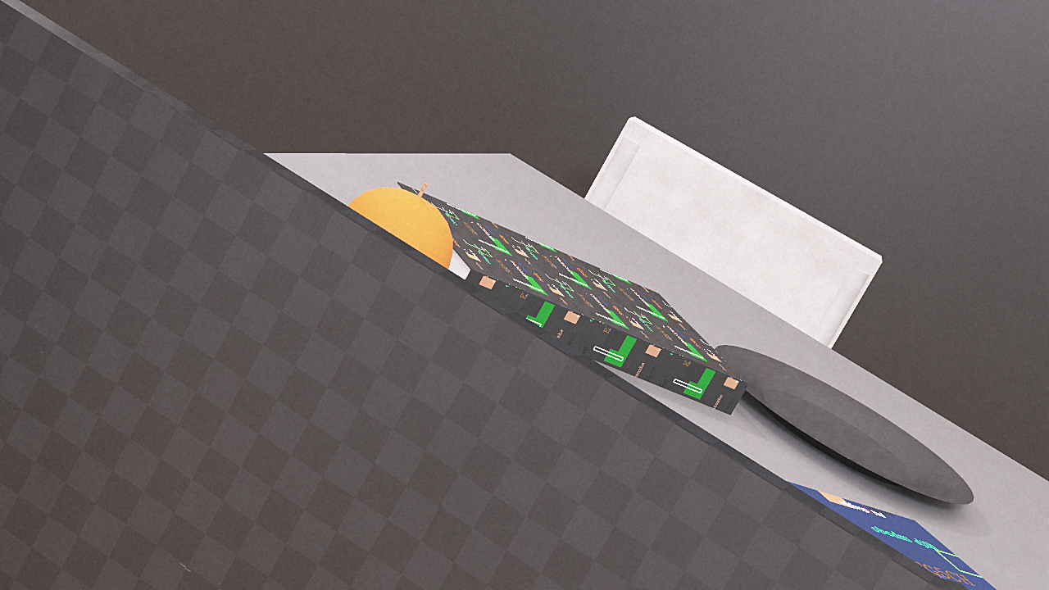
Input: Please tell me the depth of the plate at 845,427 as seen from the camera. I need it in m. No need to be exact.
Output: 1.9 m.
Input: From this vantage point, how far off is the book at 590,309 in m? No need to be exact.
Output: 1.7 m.
Input: Distance of the plate at 845,427 relative to the spot at 760,290 in m? No need to be exact.
Output: 1.7 m.
Input: Quick one: depth of the spot at 964,492 in m? No need to be exact.
Output: 1.9 m.
Input: Which is closest to the camera between the spot at 597,327 and the spot at 158,70?
Output: The spot at 597,327.
Input: What is the depth value of the spot at 769,453 in m? No need to be exact.
Output: 1.7 m.
